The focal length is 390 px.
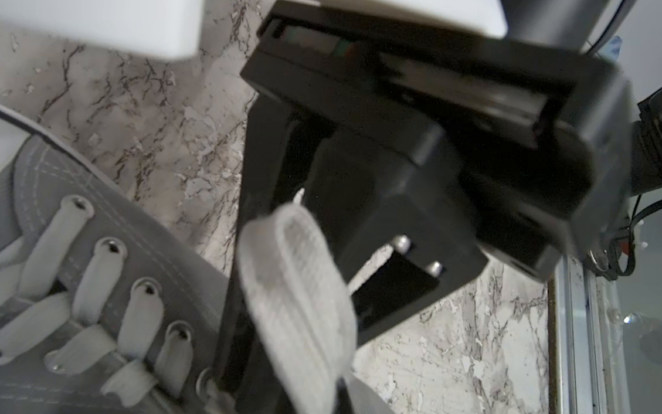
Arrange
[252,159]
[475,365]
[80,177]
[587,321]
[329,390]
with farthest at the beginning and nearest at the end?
[587,321] → [475,365] → [80,177] → [252,159] → [329,390]

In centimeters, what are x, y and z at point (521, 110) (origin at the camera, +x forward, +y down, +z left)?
(6.9, -1.6, -3.3)

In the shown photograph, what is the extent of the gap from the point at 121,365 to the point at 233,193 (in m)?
0.098

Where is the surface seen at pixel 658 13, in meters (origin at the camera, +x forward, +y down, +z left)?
(0.556, -0.254, -0.454)

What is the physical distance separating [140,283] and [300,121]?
67 millimetres

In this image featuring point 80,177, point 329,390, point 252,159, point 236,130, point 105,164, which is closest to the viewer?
point 329,390

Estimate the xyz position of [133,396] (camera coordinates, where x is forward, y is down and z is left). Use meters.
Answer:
(0.110, 0.048, 0.055)

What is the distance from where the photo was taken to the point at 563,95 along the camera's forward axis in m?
0.066

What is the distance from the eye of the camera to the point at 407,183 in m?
0.077

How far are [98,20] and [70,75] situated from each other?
0.517 ft

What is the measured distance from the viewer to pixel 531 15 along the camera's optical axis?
0.275 ft

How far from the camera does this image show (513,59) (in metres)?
0.069

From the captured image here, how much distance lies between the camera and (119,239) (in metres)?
0.120

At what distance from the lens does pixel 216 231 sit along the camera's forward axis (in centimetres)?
18.6

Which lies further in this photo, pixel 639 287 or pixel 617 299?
pixel 639 287

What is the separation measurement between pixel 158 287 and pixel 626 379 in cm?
40.0

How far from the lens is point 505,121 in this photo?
2.83 inches

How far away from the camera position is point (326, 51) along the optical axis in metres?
0.093

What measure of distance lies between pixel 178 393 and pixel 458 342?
0.629 feet

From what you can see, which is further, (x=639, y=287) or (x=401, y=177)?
(x=639, y=287)

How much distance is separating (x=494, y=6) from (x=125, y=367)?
0.123m

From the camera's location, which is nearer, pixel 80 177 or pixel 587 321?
pixel 80 177

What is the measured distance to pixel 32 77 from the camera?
15.6 centimetres
